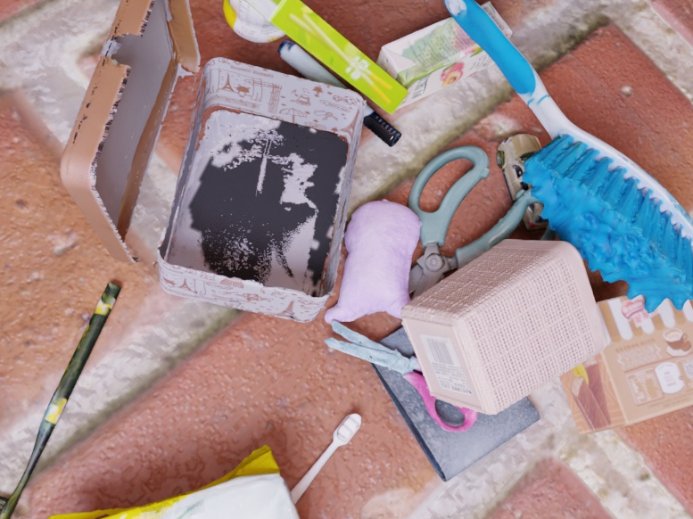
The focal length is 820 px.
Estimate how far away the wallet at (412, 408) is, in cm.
64.8
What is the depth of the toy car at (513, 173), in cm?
71.7
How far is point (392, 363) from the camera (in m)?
0.62
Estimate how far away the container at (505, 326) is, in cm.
59.3
